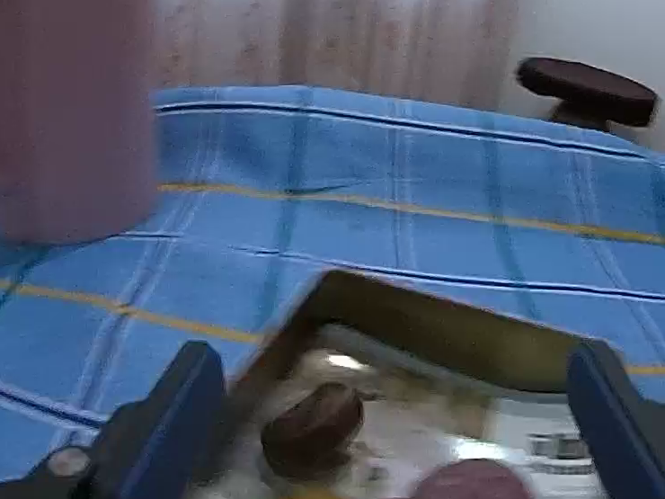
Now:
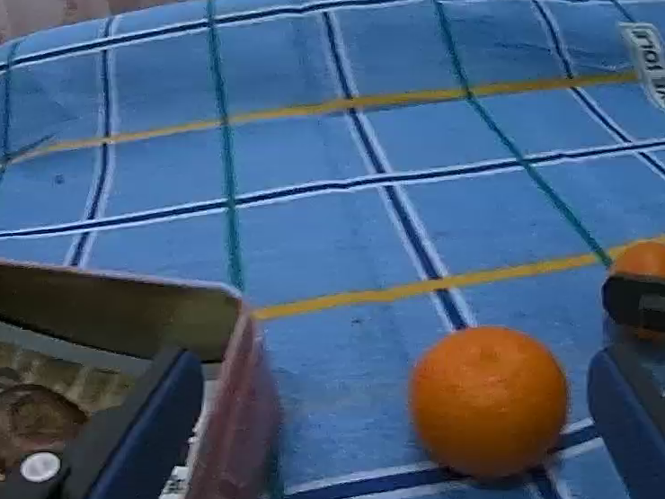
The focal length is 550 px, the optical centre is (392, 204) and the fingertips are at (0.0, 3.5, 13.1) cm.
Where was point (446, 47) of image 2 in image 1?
[656, 202]
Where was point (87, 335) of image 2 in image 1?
[441, 359]
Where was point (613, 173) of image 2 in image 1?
out of view
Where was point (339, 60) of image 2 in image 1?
[582, 193]
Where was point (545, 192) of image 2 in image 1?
out of view
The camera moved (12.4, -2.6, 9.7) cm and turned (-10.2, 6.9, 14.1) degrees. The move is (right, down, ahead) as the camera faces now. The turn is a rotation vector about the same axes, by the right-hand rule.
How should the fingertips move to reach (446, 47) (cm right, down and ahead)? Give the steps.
Same point in image 1: (656, 202)
Lens distortion: too large to triangulate
Estimated depth ≈ 35.7 cm
Right of the camera ≈ 3.6 cm
Down from the camera ≈ -10.6 cm
From the fingertips = (right, down, depth) − fingertips = (3.6, -10.6, 35.7) − (0.0, 3.5, 13.1) = (3.6, -14.1, 22.6) cm
Is that point where the fingertips would close? no
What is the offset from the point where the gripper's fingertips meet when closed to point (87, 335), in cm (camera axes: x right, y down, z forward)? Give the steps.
Same point in image 1: (441, 359)
Lens distortion: too large to triangulate
Estimated depth ≈ 17.9 cm
Right of the camera ≈ -11.4 cm
Down from the camera ≈ 4.9 cm
From the fingertips = (right, down, depth) − fingertips = (-11.4, 4.9, 17.9) − (0.0, 3.5, 13.1) = (-11.4, 1.4, 4.8) cm
Is that point where the fingertips would close? no
